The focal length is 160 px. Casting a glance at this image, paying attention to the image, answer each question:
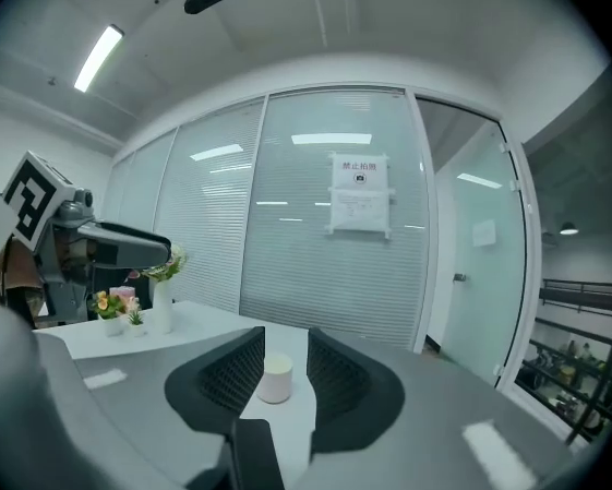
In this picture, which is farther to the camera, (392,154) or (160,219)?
(160,219)

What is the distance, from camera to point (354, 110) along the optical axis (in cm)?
92.3

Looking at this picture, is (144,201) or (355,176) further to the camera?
(144,201)

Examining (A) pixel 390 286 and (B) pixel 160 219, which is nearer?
(A) pixel 390 286

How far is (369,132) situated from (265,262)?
3.372ft

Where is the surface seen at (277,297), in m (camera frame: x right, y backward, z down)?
(-0.162, -0.916, 0.304)

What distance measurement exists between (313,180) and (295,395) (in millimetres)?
965

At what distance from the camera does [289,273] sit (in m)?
0.916

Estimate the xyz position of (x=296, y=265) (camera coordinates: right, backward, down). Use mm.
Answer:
(-54, -913, 116)

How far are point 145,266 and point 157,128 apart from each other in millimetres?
2589

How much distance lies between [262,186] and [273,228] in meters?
0.291

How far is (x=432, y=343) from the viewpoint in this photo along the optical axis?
5.609ft

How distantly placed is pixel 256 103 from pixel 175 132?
1013 mm

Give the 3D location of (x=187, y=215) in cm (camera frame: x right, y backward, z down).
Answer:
(-92.6, -109.5, -23.8)

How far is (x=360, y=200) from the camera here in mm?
869

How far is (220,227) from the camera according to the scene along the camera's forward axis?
101.8cm

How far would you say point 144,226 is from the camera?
1219 millimetres

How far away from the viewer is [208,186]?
107.2 centimetres

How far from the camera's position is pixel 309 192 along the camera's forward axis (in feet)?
3.051

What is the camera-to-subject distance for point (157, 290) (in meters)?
0.429

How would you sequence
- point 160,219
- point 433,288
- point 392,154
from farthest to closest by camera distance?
point 160,219 → point 392,154 → point 433,288

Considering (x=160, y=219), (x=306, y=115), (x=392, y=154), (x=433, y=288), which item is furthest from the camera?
(x=160, y=219)

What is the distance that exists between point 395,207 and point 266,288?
86.0cm
